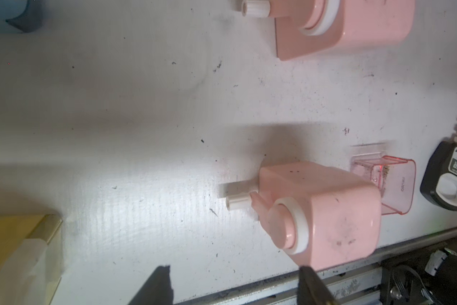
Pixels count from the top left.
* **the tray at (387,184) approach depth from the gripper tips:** 15.5 cm.
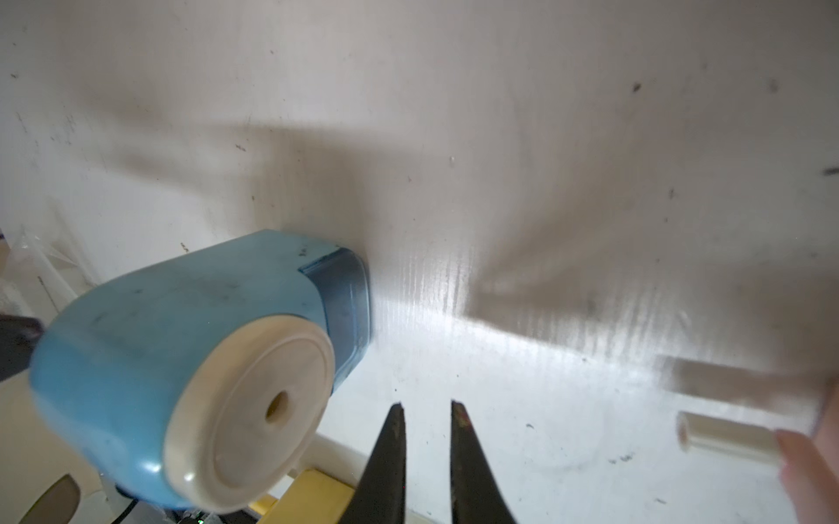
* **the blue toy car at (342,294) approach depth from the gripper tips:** 3.3 cm.
